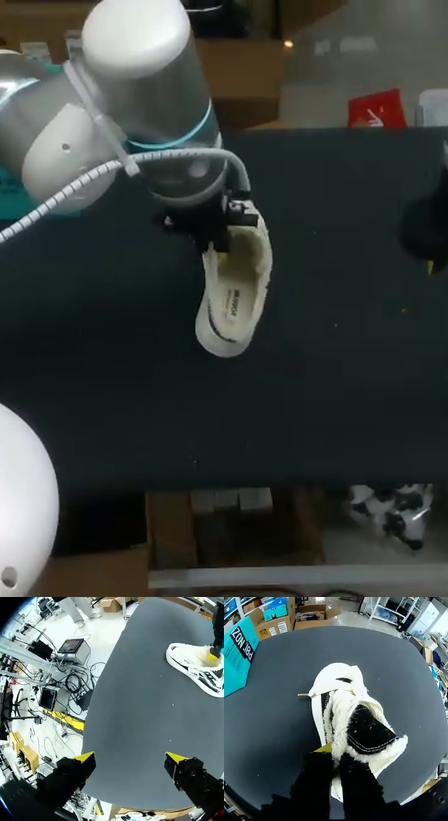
Euclidean distance the surface at [76, 753] to the surface at [59, 753] (m): 0.331
the surface at [79, 657] to the surface at [120, 720] dist (m): 0.920
3D dist the surface at [134, 711] to the surface at [167, 742] (m): 0.134
distance from camera to the surface at [76, 753] (m): 1.130
farther item, the surface at [167, 742] vs the surface at [59, 753]: surface at [59, 753]
greater camera distance (the surface at [131, 759], the surface at [79, 657]): surface at [79, 657]
depth at the surface at [134, 711] (m): 0.260
